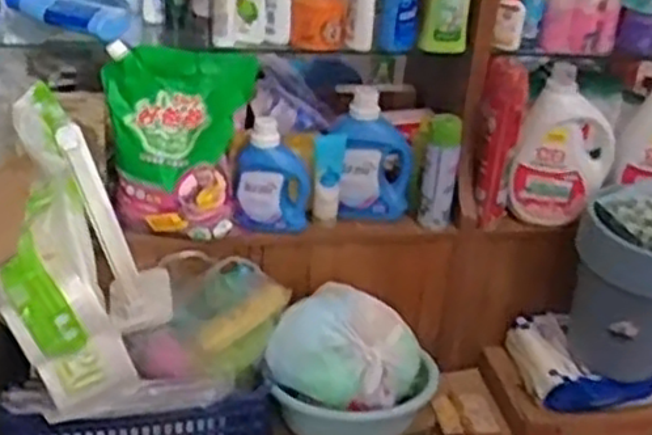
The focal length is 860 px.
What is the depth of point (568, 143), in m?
1.77
